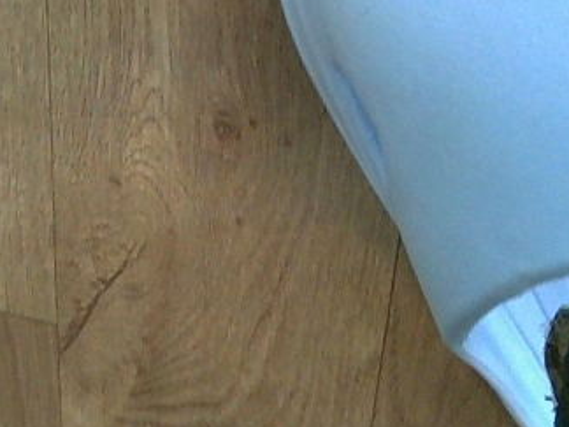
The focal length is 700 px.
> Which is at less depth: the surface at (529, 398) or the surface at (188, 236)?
The surface at (529, 398), it seems.
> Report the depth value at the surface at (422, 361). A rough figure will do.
Looks like 20 cm.
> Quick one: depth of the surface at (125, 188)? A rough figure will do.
Its depth is about 21 cm.
